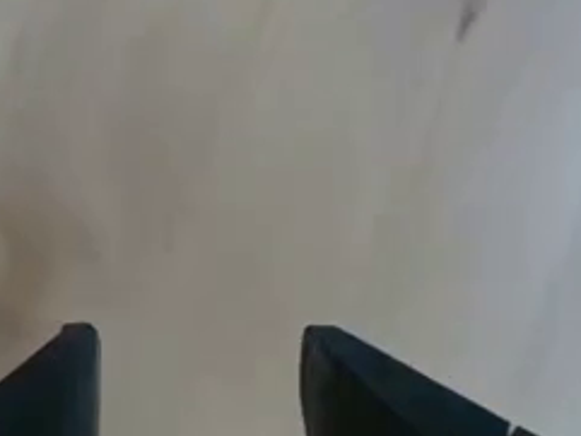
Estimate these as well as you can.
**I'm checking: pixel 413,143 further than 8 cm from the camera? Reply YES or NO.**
YES

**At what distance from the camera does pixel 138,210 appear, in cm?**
16.4 cm

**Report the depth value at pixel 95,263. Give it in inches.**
6.4 in

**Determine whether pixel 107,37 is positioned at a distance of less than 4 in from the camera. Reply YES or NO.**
NO

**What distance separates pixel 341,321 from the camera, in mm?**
188 mm

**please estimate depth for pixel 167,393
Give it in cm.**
17.4 cm

